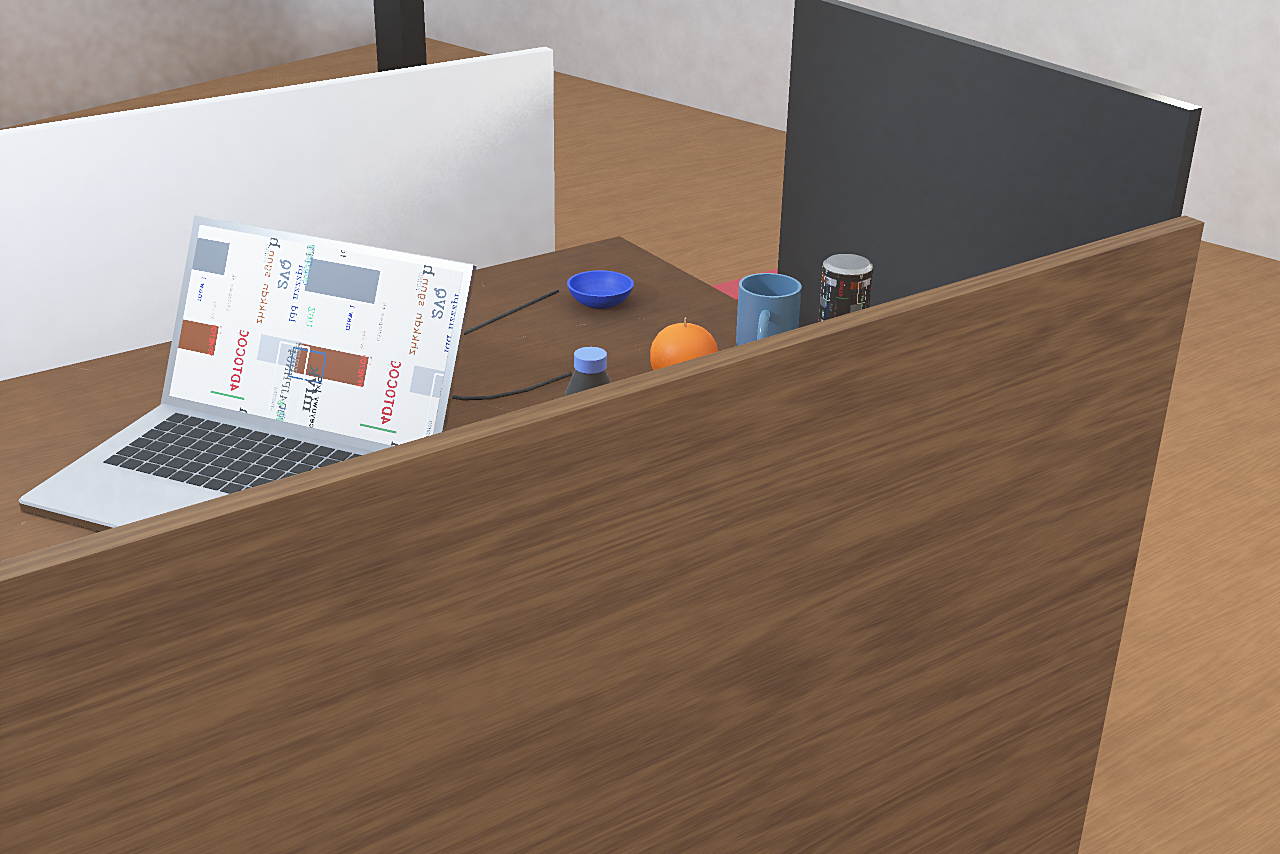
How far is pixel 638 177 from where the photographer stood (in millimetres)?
4163

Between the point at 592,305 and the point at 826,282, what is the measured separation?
321 mm

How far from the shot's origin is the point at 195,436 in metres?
1.514

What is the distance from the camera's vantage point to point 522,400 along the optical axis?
63.90 inches

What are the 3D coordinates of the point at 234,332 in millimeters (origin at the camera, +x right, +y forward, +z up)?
(-408, 1550, 95)

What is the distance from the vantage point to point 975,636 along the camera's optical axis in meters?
1.355

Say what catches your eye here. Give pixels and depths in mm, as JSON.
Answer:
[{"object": "bowl", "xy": [600, 288], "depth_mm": 1872}]

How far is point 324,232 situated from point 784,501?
1055mm

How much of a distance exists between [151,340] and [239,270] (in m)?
0.428

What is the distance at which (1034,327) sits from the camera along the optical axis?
1225 millimetres

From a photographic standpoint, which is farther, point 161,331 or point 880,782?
point 161,331

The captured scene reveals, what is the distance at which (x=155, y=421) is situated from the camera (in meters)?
1.542

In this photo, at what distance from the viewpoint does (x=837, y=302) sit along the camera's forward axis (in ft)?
5.320

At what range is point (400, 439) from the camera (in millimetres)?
1486

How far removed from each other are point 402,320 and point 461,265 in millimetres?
80

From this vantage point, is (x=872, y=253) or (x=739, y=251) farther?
(x=739, y=251)

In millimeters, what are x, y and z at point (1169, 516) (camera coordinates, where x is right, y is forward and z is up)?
(909, 2643, -154)
